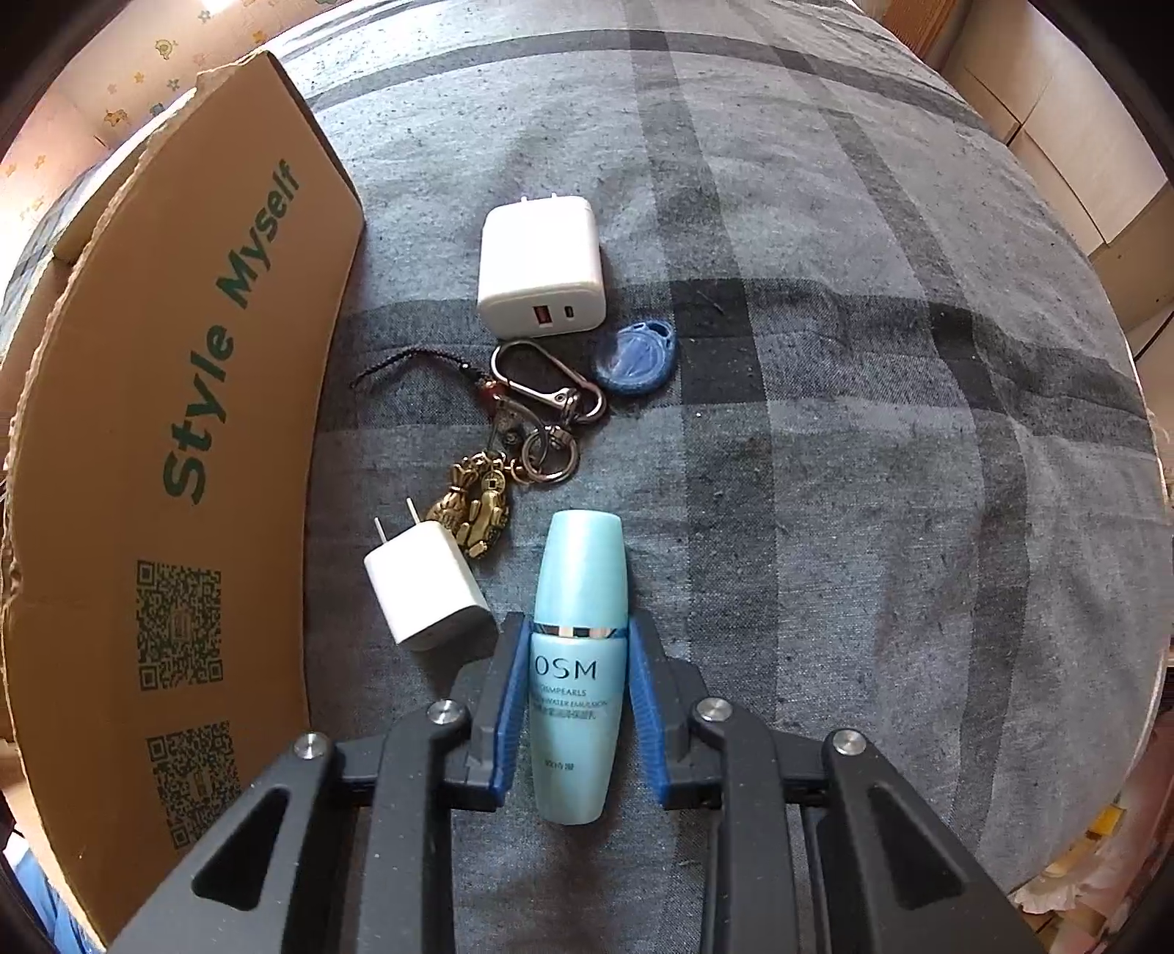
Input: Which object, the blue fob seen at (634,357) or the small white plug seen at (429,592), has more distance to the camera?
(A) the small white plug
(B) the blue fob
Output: B
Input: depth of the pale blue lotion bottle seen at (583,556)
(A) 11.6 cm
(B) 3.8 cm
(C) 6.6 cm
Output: A
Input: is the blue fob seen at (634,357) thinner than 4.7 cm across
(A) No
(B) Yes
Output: B
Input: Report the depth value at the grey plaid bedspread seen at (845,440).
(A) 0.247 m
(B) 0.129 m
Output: B
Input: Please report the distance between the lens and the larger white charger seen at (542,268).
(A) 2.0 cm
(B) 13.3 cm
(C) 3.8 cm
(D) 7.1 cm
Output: B
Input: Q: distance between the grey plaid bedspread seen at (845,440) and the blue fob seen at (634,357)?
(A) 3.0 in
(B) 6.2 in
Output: A
